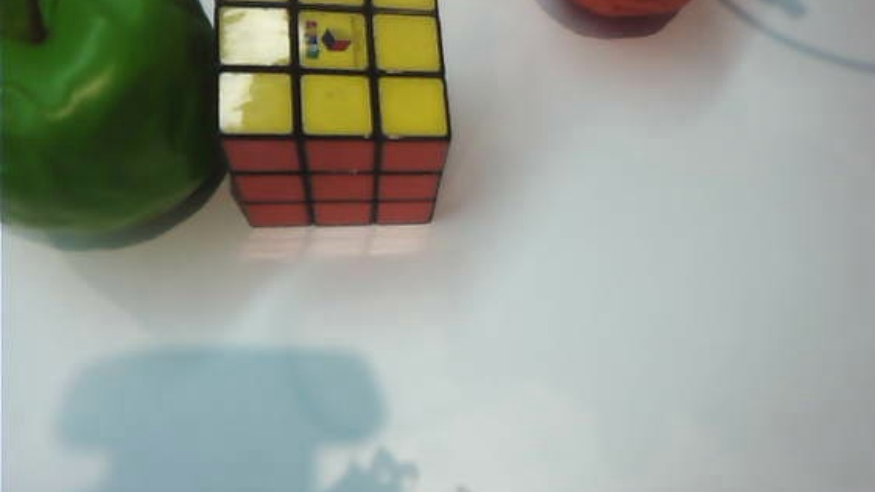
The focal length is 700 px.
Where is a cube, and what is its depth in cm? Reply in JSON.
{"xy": [333, 105], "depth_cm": 17.6}
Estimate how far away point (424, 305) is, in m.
0.226
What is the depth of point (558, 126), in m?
0.256
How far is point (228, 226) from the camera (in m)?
0.221
